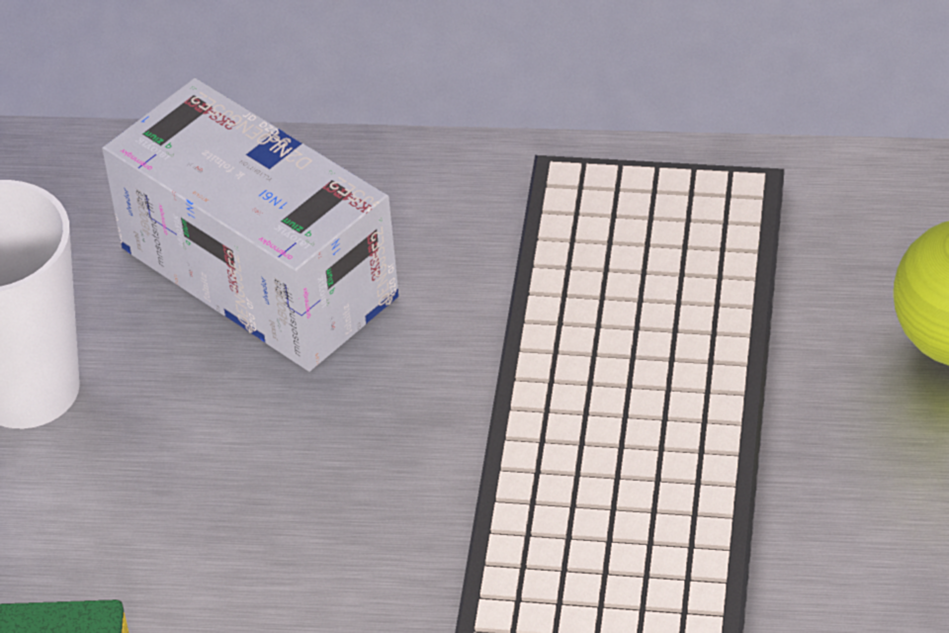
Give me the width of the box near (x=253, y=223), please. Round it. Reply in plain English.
0.1 m, roughly.
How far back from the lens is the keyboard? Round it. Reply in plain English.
1.5 m from the camera.
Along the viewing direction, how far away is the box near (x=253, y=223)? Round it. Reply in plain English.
Estimated at 1.5 m.
